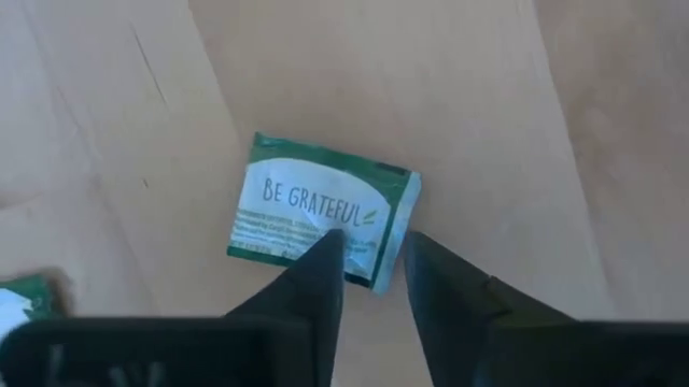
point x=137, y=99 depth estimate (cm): 9.9
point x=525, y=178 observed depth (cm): 9.9
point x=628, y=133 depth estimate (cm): 9.7
